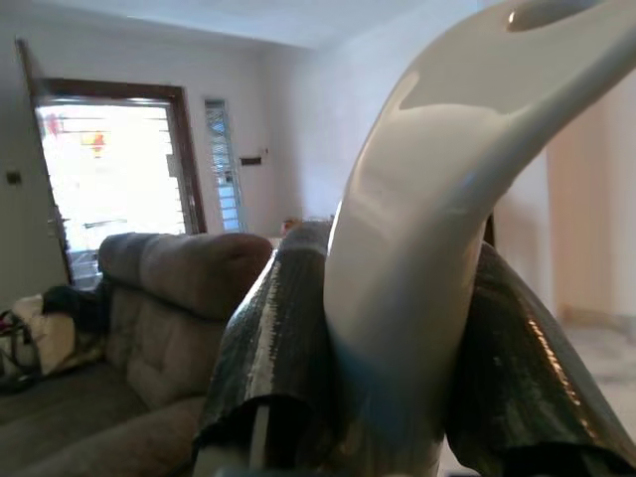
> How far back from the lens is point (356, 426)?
About 6.0cm.
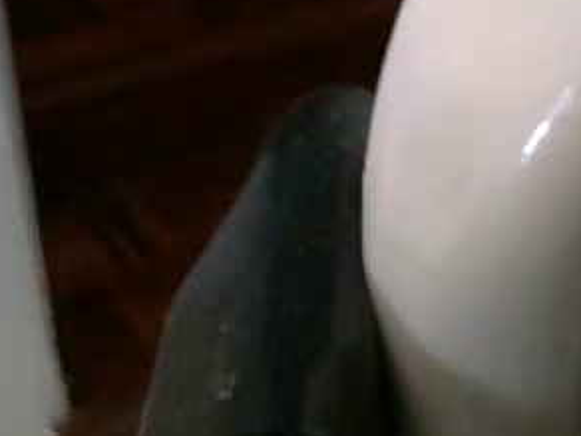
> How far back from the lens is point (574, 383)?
About 5.8cm.
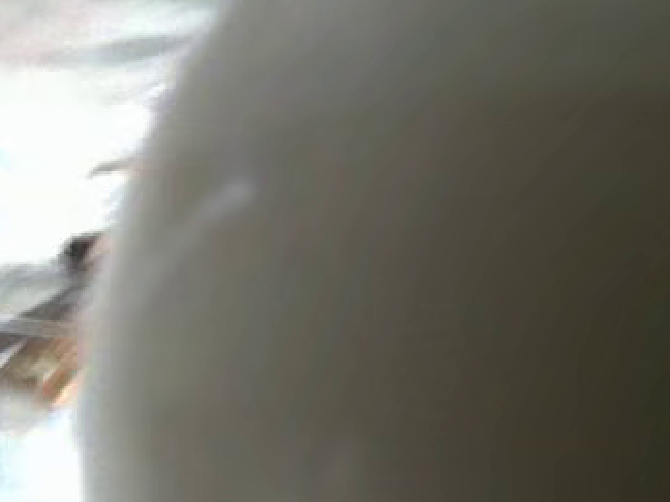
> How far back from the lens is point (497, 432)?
About 8.0cm.
